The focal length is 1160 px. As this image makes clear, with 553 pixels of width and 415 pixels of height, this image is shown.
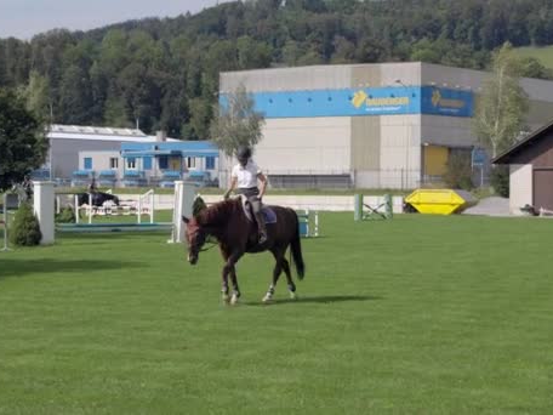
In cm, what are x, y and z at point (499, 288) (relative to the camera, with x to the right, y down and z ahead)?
(391, 142, 2037)

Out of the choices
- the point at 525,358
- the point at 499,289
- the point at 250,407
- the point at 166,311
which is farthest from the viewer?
the point at 499,289

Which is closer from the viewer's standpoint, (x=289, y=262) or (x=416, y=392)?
(x=416, y=392)

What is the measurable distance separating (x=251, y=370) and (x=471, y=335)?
146 inches

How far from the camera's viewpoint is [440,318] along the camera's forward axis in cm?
1577

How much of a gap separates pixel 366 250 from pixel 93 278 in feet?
35.5

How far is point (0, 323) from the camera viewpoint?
49.6 feet

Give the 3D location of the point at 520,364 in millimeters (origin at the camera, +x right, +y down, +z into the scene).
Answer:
(2519, 1619, 11953)

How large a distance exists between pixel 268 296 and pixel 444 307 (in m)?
2.68

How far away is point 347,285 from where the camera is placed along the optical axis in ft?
67.8

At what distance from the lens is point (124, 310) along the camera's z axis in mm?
16687

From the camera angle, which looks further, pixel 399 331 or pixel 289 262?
pixel 289 262

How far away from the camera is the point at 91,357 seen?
12.3 metres

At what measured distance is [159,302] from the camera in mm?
17641

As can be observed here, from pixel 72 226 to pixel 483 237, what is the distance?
13.7 metres

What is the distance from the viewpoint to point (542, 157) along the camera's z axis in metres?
63.8

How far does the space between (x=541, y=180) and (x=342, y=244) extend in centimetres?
3244

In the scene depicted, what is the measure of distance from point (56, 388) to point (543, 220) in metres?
48.2

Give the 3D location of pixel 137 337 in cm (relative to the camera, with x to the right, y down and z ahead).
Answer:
(-165, 155, 1377)

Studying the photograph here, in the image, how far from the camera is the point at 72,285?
20516 millimetres

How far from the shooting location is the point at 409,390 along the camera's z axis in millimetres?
10508

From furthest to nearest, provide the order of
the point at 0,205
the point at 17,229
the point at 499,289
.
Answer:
the point at 0,205, the point at 17,229, the point at 499,289

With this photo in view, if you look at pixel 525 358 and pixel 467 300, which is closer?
pixel 525 358
